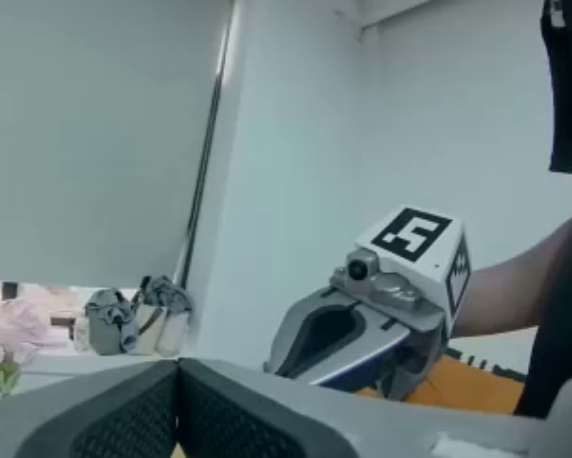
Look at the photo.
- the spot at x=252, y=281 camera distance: 1.54 m
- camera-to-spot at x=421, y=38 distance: 1.81 m
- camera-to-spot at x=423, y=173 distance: 1.79 m
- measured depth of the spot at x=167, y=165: 1.38 m
